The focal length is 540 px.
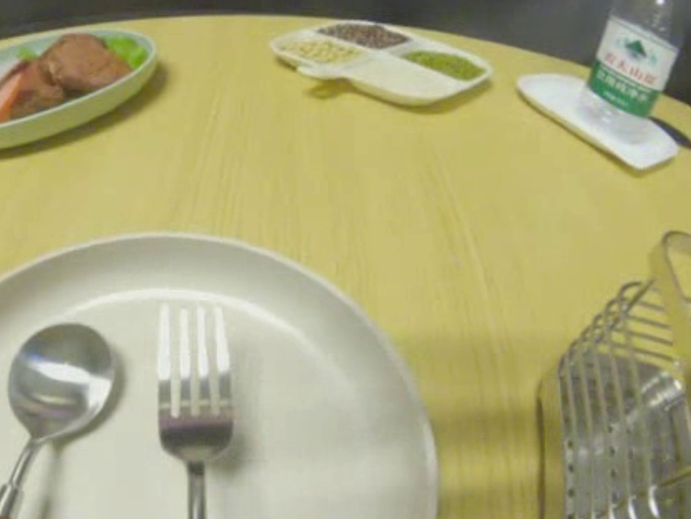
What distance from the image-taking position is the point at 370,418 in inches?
7.70

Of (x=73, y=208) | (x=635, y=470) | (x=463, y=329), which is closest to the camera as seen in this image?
(x=635, y=470)

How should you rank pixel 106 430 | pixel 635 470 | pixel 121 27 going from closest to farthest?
pixel 635 470, pixel 106 430, pixel 121 27

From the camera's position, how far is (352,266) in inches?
10.81

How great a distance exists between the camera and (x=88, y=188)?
304mm

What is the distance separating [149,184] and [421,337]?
0.607ft

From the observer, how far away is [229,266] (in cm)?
23.2

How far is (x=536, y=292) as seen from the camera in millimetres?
280

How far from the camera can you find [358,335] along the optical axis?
210 mm

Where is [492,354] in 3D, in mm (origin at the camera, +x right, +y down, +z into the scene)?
(70, 46, 245)

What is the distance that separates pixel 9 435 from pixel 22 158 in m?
0.24

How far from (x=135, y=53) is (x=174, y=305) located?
316mm

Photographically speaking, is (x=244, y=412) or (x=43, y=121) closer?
(x=244, y=412)

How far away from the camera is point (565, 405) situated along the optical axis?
19.7cm

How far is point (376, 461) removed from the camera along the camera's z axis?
18.4 centimetres

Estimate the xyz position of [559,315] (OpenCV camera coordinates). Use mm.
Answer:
(113, 26, 271)

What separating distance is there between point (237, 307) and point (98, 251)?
6.8 centimetres

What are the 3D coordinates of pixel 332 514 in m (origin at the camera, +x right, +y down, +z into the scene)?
(-0.001, 0.101, 0.172)

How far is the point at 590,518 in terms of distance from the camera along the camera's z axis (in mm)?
155

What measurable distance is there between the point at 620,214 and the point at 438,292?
0.607 ft

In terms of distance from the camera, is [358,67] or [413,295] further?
[358,67]

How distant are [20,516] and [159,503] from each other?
0.184 ft

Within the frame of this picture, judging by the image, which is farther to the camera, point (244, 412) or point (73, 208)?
point (73, 208)
